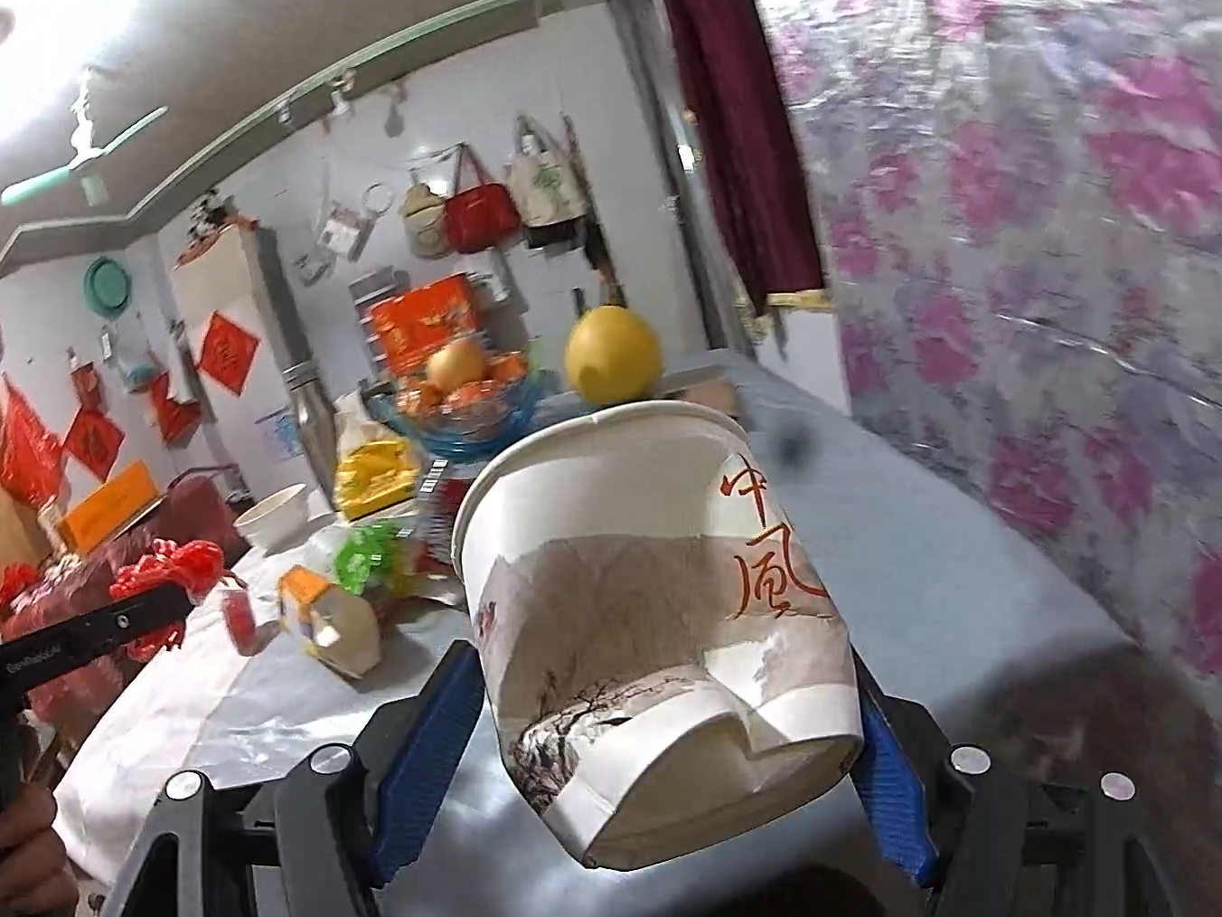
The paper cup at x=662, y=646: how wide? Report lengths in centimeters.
6.6 cm.
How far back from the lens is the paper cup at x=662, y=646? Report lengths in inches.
3.9 in.
